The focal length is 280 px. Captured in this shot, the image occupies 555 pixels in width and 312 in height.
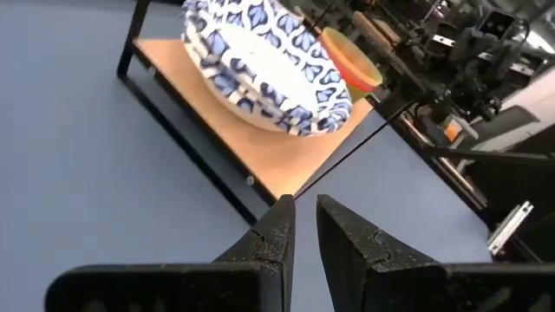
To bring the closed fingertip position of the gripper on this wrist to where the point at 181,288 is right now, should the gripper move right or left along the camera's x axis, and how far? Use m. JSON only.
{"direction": "left", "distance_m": 0.023}

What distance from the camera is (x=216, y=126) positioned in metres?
0.245

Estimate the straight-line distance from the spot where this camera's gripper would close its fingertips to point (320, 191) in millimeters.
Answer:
262

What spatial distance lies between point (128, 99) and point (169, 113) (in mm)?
39

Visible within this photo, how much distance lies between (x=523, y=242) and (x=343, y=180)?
0.616m

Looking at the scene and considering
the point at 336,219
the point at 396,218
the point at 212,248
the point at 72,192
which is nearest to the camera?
the point at 336,219

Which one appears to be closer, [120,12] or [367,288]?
[367,288]

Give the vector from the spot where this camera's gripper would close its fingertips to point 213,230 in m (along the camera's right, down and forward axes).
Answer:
(-0.066, 0.042, 0.128)

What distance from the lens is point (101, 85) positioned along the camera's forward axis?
25.5cm

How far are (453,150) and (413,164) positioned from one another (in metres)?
0.135

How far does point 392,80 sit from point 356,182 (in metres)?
0.393

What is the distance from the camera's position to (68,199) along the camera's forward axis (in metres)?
0.185

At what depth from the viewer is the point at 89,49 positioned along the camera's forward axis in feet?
0.892

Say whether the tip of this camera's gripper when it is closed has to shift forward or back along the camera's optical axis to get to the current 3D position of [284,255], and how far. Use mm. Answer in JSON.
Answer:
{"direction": "back", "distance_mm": 47}

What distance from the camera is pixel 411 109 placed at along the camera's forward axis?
70.8 centimetres

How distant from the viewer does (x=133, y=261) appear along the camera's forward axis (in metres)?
0.187

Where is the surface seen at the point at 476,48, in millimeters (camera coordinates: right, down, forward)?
(347, -196, 490)

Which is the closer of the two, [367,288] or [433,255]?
[367,288]

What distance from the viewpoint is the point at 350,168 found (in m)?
0.455

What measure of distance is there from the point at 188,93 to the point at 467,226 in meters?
0.668

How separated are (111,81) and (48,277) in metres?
0.181

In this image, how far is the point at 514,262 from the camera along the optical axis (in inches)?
27.61

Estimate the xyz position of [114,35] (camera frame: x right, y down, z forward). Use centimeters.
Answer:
(-18.1, -13.6, 30.5)

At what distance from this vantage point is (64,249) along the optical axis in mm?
168

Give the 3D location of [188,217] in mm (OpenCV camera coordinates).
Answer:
(-75, 49, 231)

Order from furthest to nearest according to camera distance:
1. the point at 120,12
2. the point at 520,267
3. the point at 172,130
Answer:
the point at 120,12, the point at 172,130, the point at 520,267

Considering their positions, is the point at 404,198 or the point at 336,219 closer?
the point at 336,219
